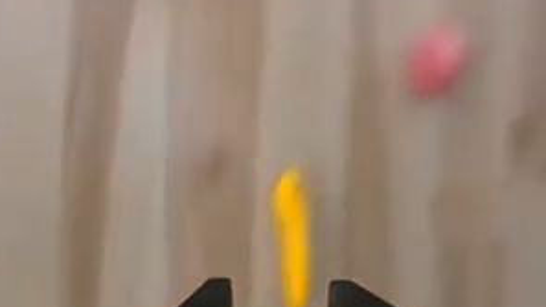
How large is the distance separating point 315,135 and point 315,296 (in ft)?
0.26

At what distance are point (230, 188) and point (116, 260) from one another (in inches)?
2.43

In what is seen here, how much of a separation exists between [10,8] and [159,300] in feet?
0.47

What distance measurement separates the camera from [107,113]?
26.2 cm

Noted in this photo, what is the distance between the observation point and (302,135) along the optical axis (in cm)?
28.9

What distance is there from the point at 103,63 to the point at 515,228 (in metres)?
0.23

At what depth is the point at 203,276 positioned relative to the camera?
274 mm

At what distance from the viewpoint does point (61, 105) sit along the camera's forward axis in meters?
0.26

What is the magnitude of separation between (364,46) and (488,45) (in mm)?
69

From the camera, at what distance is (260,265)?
0.28 meters

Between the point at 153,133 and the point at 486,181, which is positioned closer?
the point at 153,133

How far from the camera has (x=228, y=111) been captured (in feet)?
0.91

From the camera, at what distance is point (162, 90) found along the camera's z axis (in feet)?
0.89

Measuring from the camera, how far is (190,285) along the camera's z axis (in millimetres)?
272

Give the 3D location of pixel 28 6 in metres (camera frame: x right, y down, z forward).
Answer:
(-0.105, -0.063, 0.253)

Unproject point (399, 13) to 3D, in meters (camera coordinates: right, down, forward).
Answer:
(0.062, -0.068, 0.305)

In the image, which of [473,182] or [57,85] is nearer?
[57,85]

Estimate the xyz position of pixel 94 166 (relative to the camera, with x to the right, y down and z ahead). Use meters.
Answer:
(-0.080, 0.006, 0.260)

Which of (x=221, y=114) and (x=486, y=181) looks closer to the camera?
(x=221, y=114)

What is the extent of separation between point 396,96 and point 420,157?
33mm

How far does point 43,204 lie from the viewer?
253 millimetres
